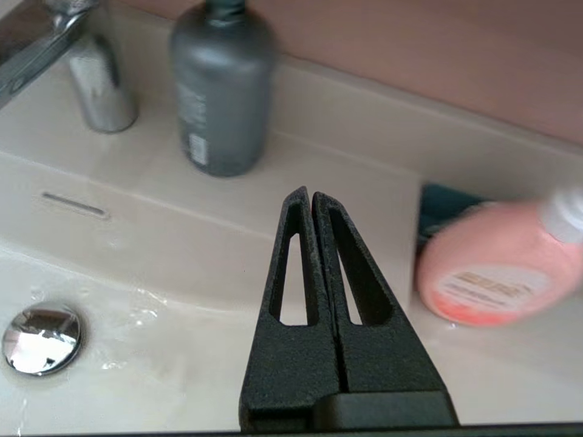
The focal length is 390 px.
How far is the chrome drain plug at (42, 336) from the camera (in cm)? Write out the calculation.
True size ≈ 6.9 cm
Endpoints: (32, 306), (55, 372)
Size in the image = √((55 − 32)² + (372 − 306)²) = 70 px
Distance from the camera = focal length × true size / size in the image = 390 × 6.9 / 70 = 38.4 cm
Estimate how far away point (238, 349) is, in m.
0.37
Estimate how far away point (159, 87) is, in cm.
37.2
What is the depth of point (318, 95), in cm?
33.3
